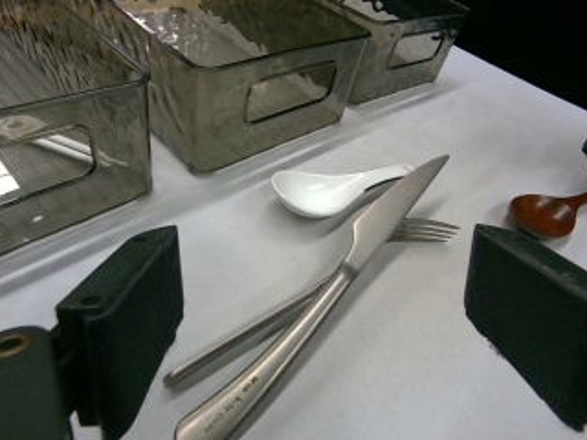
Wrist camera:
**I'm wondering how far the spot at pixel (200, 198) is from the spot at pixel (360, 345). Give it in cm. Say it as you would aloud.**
Thirteen centimetres

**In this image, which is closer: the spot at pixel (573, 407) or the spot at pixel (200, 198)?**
The spot at pixel (573, 407)

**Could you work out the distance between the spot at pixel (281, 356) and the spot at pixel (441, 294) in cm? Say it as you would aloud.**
Eleven centimetres

